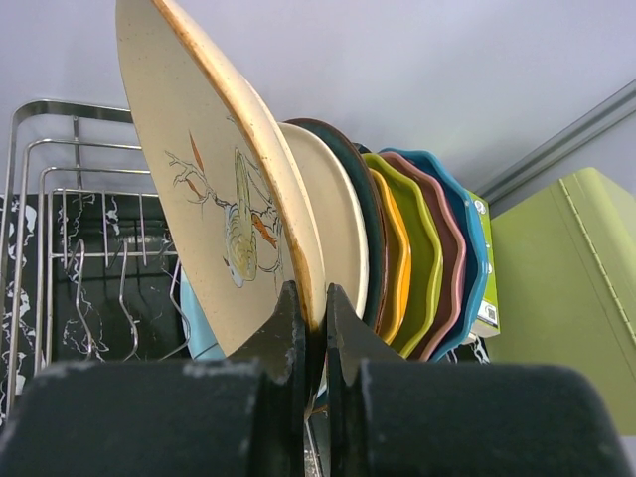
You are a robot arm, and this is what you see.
Find the distance between the surface at column 579, row 28 and the surface at column 448, row 239. Answer: 27cm
Work out whether the surface at column 135, row 212 or the surface at column 397, row 325 is the more distant one. Answer: the surface at column 135, row 212
Is the surface at column 215, row 33 or the surface at column 551, row 23 the nearer one? Answer: the surface at column 215, row 33
please estimate depth for the surface at column 448, row 239 Answer: 28cm
What distance is the surface at column 450, row 17 from the camera at? Answer: 31cm
